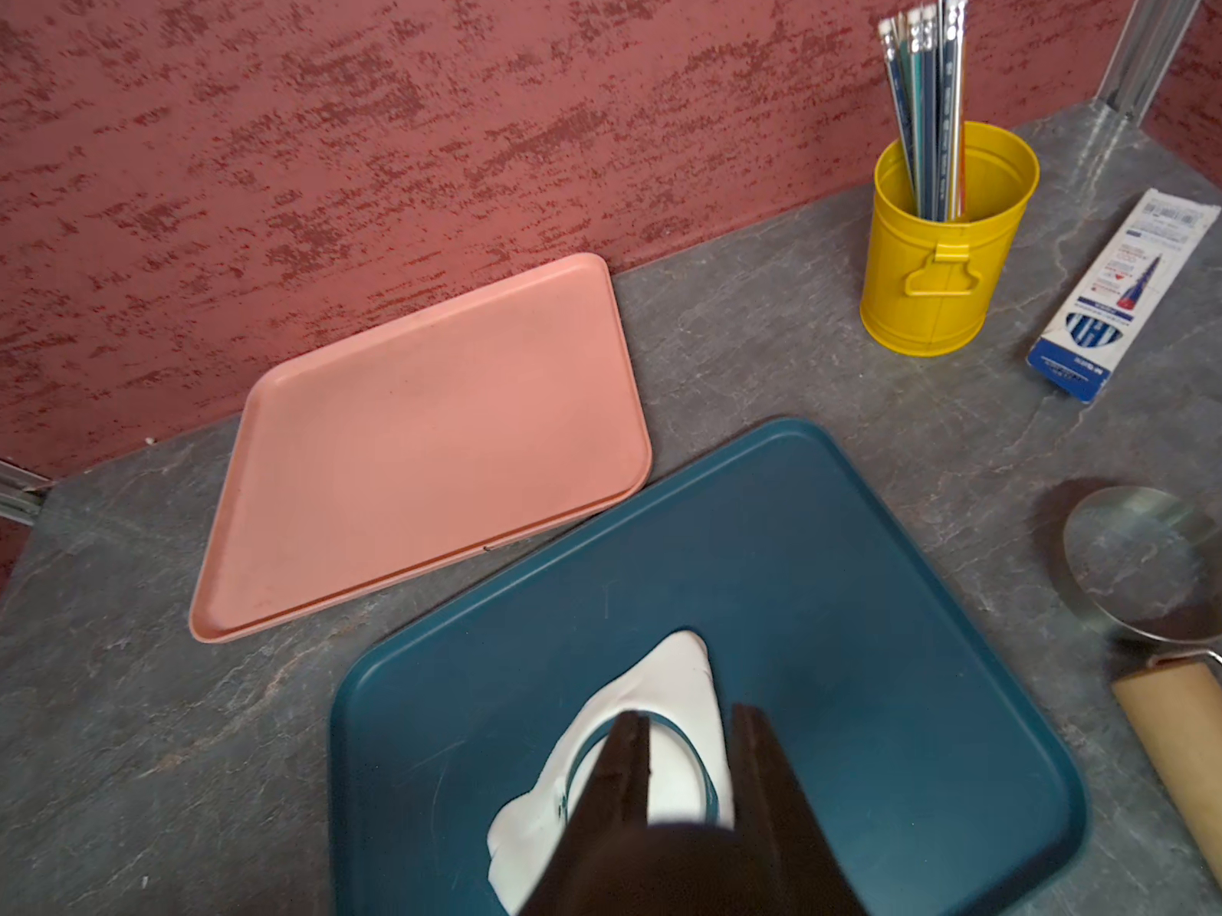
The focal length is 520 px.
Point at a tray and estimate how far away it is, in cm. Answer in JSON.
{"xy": [456, 428], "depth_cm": 45.0}
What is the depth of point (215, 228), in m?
0.416
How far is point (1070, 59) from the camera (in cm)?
48.0
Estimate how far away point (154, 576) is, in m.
0.444
